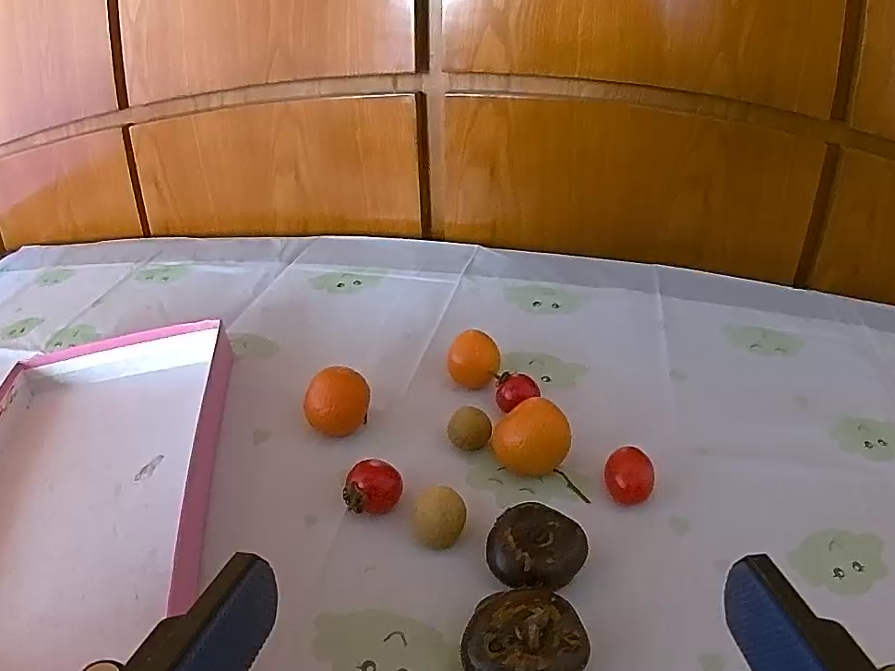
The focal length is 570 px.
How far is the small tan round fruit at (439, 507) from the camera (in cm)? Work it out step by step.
Physical span ≈ 2.9 cm
Opposite edges: (439, 485), (439, 549)
Span in the image = 549 - 485 = 64 px
Distance from the camera = focal length × physical span / span in the image = 570 × 2.9 / 64 = 25.8 cm
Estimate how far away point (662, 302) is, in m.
0.45
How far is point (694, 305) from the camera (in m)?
0.45
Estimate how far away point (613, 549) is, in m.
0.26
